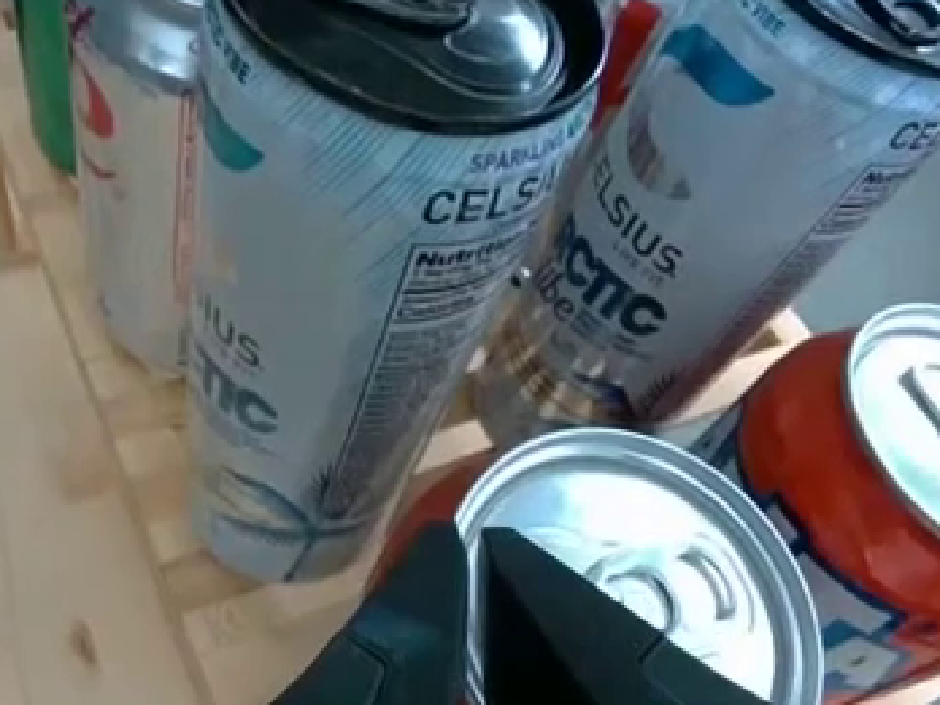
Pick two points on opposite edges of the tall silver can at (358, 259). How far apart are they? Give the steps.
Physical size ≈ 5.1 cm
Edge pixels: (199, 254), (518, 266)
Apparent size = √((518 − 199)² + (266 − 254)²) = 319 px
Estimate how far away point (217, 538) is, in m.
0.22
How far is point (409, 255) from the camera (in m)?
0.12
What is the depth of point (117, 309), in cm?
24.0
